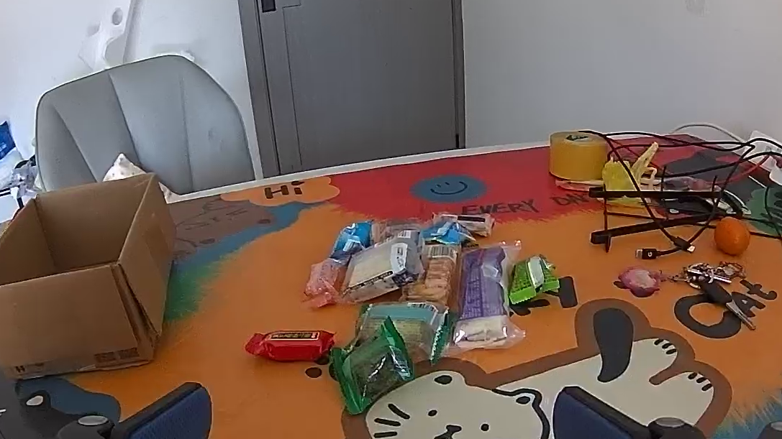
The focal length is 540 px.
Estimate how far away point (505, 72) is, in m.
1.708
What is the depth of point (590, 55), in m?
1.187
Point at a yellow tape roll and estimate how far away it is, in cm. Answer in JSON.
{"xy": [577, 154], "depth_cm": 64.7}
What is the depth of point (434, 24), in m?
1.987
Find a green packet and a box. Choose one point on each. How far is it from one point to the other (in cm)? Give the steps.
Green packet: pixel (373, 368), depth ~ 35.8 cm
Box: pixel (69, 293), depth ~ 35.5 cm
Gap in the image plane ~ 23.3 cm
Depth gap = 35.8 - 35.5 = 0.3 cm
Distance = sqrt(gap in the image plane**2 + depth gap**2) = sqrt(23.3**2 + 0.3**2) = 23.3 cm
